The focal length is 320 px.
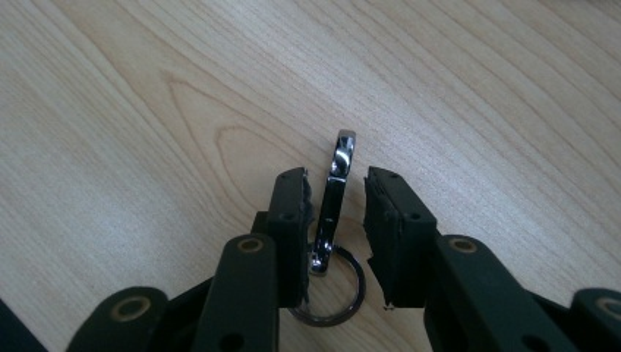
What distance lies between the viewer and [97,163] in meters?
0.119

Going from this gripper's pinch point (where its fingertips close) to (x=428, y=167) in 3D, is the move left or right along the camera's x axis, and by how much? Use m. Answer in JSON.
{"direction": "right", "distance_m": 0.035}

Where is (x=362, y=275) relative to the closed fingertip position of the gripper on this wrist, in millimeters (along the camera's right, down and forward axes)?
(10, 29, 1)

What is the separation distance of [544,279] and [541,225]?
19mm

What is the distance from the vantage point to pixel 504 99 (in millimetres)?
120

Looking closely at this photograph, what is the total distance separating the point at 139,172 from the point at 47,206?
3.6cm

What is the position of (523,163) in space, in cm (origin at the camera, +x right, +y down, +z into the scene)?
(7.9, -0.4, 11.7)

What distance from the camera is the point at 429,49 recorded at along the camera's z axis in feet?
0.400

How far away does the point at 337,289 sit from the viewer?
0.114 metres

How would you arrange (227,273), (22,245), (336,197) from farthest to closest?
(22,245) > (336,197) > (227,273)

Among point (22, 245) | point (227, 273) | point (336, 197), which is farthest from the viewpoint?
point (22, 245)

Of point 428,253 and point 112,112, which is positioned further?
point 112,112

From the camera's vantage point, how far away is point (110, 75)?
0.123 m

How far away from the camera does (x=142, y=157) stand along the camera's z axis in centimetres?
11.9

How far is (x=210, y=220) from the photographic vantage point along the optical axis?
11.7 cm

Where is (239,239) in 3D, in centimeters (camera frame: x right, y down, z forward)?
(-1.6, 1.4, 7.0)

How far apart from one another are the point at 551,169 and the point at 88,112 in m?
0.176

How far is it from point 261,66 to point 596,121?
0.128 metres

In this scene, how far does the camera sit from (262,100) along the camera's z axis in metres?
0.121

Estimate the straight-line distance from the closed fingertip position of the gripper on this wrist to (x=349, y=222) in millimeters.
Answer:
12

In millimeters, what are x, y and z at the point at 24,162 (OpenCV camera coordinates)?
(-108, -5, 120)

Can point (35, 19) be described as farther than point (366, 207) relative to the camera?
Yes

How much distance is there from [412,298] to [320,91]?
7.9cm

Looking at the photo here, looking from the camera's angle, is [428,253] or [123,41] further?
[123,41]

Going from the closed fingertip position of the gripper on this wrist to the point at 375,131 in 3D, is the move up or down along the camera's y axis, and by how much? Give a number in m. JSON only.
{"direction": "up", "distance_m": 0.023}

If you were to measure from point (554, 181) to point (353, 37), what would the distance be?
0.092 meters

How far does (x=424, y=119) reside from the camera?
4.70 inches
